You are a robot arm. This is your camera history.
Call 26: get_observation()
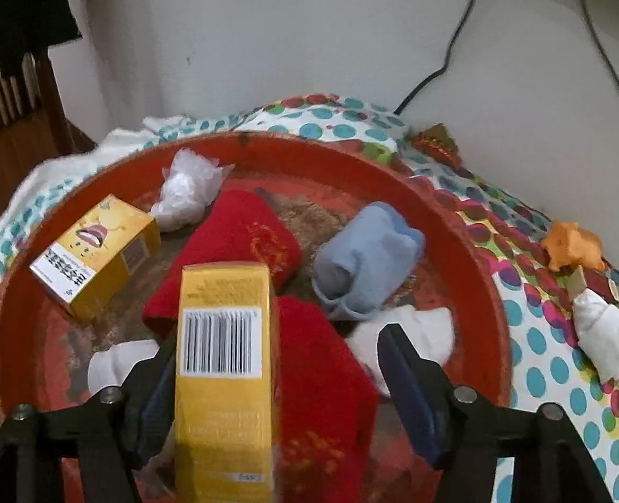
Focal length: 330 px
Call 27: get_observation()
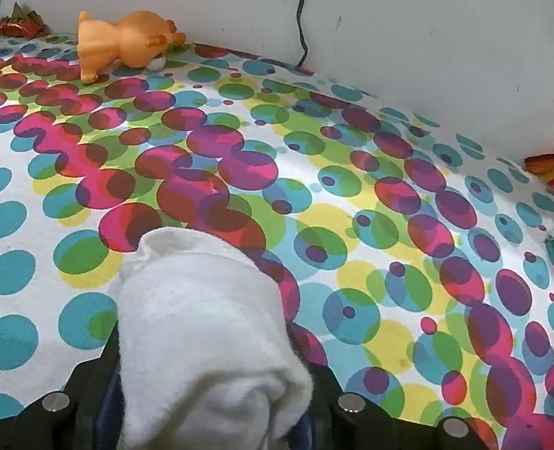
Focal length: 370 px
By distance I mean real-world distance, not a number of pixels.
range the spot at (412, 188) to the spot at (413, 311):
8.1 cm
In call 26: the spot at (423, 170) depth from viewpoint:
33.7 cm
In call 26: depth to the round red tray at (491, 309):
18.5 cm
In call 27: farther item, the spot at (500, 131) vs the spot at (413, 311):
The spot at (500, 131)
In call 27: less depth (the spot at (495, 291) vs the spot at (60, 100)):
The spot at (495, 291)
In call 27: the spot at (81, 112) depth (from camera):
20.4 cm
